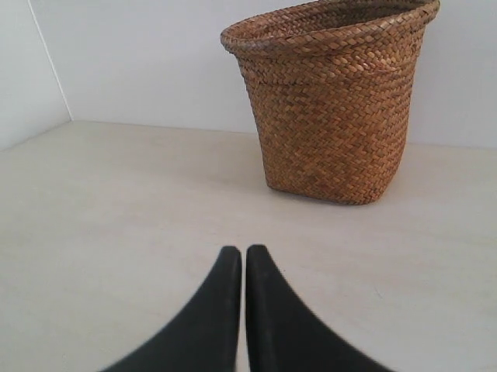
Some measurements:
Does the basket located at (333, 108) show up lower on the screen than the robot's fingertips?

No.

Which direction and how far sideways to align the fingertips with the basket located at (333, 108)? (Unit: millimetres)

Roughly 103 millimetres right.

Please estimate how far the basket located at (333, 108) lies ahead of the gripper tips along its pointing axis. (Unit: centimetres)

33.2 centimetres ahead.

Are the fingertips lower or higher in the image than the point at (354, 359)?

In the image, the fingertips appear higher than the point at (354, 359).

